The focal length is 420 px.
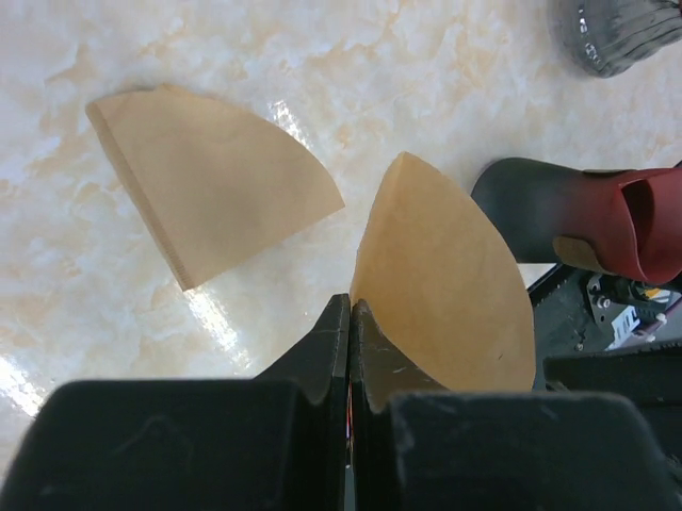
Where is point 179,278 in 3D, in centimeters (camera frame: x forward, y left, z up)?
(25.2, 10.2, -1.3)

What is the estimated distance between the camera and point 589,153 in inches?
15.85

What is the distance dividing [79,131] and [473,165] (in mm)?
274

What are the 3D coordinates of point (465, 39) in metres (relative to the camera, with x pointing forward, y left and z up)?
(0.315, -0.091, 0.165)

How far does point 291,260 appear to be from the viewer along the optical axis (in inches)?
11.21

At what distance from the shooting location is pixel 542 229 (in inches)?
11.46

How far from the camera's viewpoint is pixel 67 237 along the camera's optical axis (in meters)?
0.224

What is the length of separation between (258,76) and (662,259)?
0.288 m

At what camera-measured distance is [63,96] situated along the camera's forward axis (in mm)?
212

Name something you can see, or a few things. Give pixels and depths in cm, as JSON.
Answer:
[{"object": "brown paper coffee filter", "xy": [448, 282], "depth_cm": 15.9}]

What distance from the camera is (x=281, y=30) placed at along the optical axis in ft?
0.835

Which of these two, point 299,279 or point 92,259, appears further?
point 299,279

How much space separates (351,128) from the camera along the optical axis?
0.287 m

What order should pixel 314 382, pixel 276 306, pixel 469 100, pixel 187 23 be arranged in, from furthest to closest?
pixel 469 100 > pixel 276 306 > pixel 187 23 > pixel 314 382

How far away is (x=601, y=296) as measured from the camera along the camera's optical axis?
0.437 meters

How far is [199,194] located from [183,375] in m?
0.117

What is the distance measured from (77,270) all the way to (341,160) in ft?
0.572

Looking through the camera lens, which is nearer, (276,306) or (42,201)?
(42,201)
